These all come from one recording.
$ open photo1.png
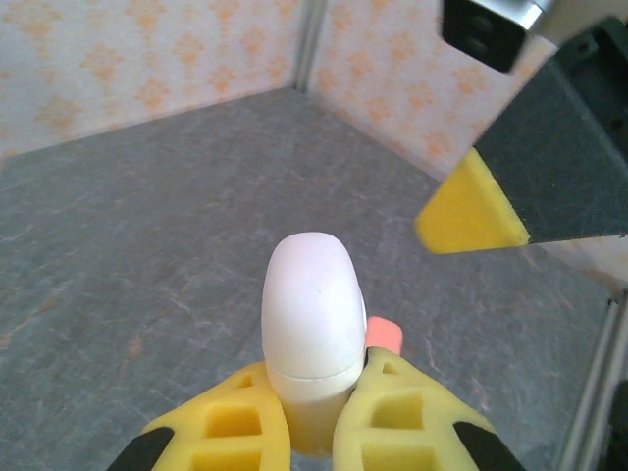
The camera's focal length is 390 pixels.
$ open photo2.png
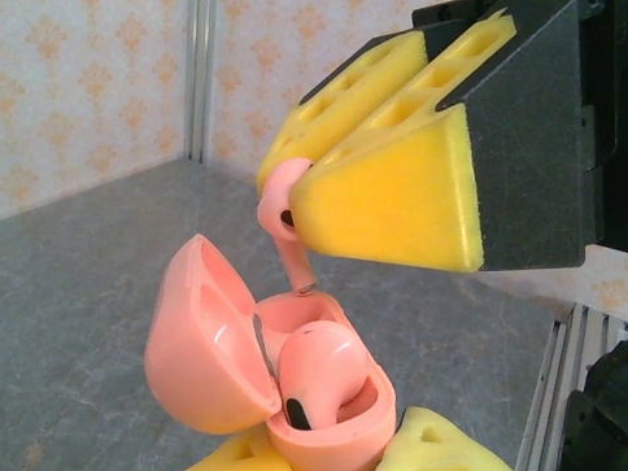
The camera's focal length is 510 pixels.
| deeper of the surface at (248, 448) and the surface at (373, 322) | the surface at (373, 322) |
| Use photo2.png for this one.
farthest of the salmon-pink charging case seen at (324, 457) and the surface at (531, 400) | the surface at (531, 400) |
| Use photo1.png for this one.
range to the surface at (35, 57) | 0.477 m |
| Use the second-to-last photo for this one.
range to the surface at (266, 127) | 0.699 m |
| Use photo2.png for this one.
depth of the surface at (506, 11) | 0.114 m |
